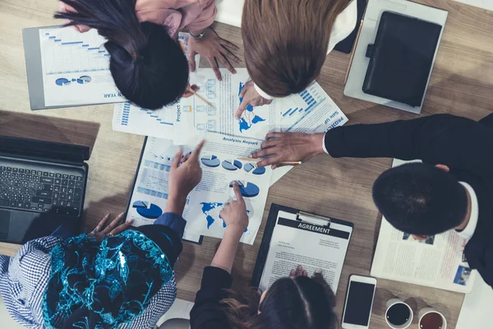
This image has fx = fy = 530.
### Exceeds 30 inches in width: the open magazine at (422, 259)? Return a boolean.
false

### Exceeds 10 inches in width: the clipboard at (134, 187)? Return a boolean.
false

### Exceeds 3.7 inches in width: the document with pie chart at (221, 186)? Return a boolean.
true

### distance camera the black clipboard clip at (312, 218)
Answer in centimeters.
149 centimeters

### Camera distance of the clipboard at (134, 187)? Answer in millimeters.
1475 millimeters

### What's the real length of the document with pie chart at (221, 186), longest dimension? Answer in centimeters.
29 centimeters

